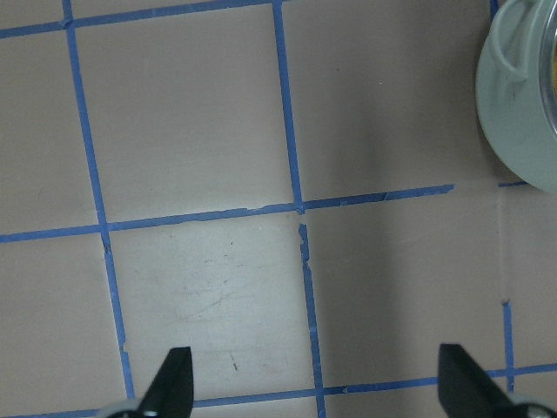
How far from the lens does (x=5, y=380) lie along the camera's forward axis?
0.52 meters

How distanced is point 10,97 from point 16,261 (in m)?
0.20

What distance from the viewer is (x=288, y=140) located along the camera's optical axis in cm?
47.6

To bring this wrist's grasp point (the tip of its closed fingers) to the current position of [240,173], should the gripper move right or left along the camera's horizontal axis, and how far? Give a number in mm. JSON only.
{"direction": "left", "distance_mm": 62}

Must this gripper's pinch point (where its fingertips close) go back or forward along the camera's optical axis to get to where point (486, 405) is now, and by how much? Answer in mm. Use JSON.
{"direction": "back", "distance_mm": 50}

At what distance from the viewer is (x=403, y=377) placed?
51.0cm

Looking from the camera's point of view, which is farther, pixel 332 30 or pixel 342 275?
pixel 342 275

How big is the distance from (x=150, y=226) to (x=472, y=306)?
0.41 meters

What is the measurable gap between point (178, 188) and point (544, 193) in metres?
0.44

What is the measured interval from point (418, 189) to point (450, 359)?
0.37m

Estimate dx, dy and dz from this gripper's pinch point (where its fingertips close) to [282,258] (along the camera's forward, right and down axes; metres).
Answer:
(0.333, -0.012, 0.003)

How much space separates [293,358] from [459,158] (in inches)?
12.50

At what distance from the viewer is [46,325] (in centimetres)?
50.8

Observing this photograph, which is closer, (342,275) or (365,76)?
(365,76)

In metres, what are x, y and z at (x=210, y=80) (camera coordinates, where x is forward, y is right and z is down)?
(0.468, -0.084, -0.148)

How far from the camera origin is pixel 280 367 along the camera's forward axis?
51.0cm

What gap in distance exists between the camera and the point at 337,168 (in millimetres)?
479

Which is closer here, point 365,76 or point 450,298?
point 365,76

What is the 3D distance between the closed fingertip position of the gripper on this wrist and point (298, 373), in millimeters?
382

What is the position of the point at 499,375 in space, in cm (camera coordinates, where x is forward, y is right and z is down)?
(50.8, 27.6, 21.2)

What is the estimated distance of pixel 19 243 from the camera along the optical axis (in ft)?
1.62

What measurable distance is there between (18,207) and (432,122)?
507 mm

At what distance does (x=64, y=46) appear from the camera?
465 mm

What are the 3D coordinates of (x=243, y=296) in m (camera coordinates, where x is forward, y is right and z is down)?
(0.500, -0.049, 0.110)

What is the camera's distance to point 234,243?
491 millimetres
